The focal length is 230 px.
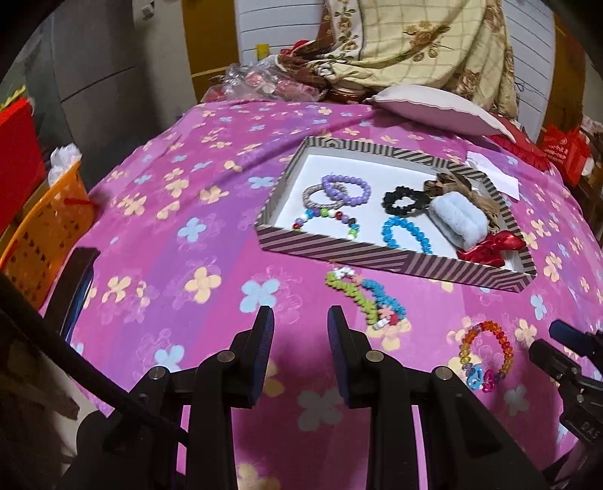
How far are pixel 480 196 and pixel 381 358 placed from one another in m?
0.320

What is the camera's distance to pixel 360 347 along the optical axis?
0.285 ft

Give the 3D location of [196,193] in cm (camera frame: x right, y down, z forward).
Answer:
(-15.5, -8.7, 30.8)

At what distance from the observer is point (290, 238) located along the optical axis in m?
0.219

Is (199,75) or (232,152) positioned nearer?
(232,152)

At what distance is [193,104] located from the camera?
116.7 cm

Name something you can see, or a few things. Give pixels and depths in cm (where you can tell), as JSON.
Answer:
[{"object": "fluffy white band", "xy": [458, 221]}, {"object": "striped box", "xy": [396, 260], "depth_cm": 20.6}, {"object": "purple bracelet", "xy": [347, 189]}, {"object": "blue bracelet", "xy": [405, 230]}, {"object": "red bow", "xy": [490, 249], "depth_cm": 20.3}, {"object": "black hair tie", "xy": [401, 202]}]

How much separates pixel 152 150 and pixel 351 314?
60.2cm

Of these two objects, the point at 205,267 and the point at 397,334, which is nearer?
the point at 397,334

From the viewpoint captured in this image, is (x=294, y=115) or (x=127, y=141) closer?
(x=294, y=115)

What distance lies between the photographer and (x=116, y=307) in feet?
0.654

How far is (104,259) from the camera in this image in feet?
0.795

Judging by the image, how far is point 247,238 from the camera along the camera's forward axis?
259mm

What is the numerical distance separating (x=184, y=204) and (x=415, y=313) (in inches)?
12.55

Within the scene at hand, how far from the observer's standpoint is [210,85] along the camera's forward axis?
1015 mm

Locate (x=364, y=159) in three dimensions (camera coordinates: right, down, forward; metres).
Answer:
(0.106, -0.158, 0.360)

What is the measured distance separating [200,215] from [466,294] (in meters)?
0.340

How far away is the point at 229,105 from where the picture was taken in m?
0.652
